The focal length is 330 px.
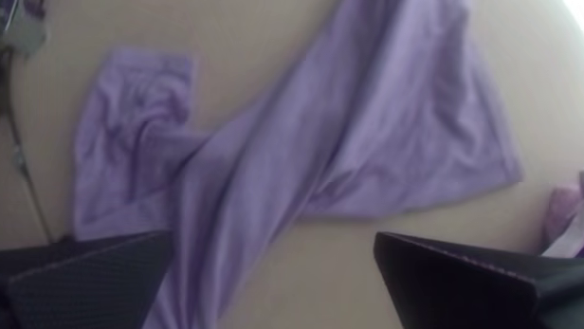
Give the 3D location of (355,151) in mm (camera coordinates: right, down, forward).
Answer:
(59, -12, 304)

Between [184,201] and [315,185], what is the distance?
0.129 m

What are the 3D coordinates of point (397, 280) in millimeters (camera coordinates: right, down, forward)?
(32, 35, 91)

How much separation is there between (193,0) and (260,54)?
0.362ft

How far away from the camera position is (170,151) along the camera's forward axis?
1.048 ft

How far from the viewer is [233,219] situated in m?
0.300

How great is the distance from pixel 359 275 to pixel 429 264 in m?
0.240

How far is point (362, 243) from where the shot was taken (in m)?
0.299

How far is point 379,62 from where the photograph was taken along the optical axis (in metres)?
0.305

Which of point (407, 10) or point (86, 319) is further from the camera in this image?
point (407, 10)

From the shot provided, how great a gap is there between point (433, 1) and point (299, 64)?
172 millimetres

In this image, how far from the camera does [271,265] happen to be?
1.001 feet

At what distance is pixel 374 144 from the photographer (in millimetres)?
304

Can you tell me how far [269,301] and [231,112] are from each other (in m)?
0.192

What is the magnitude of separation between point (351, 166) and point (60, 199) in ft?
1.138

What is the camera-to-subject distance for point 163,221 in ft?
1.032

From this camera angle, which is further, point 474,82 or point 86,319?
point 474,82

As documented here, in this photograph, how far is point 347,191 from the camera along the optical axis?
0.303 metres

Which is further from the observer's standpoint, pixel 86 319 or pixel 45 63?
pixel 45 63

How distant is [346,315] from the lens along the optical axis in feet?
0.971

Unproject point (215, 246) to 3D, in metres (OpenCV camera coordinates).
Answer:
(-0.069, 0.075, 0.287)
